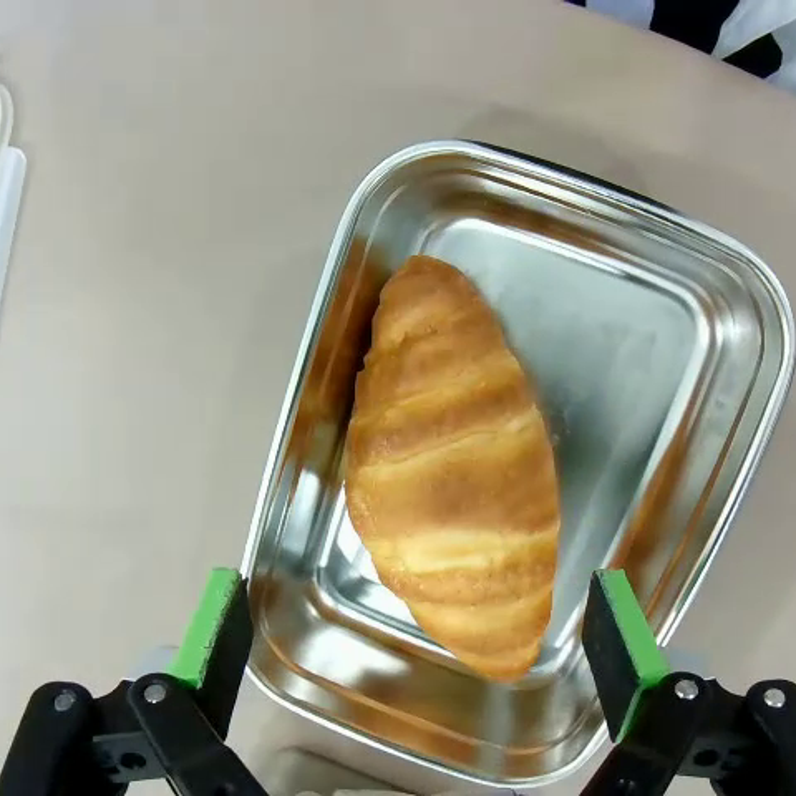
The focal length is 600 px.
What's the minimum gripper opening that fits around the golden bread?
Approx. 0.065 metres

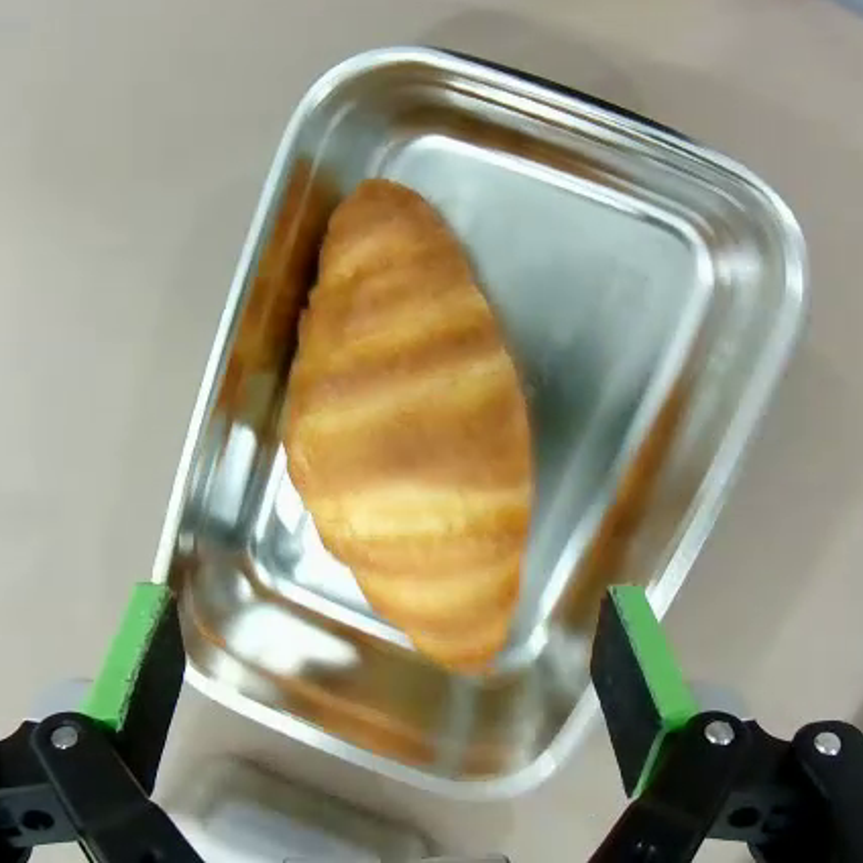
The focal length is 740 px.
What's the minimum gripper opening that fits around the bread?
Approx. 0.068 metres

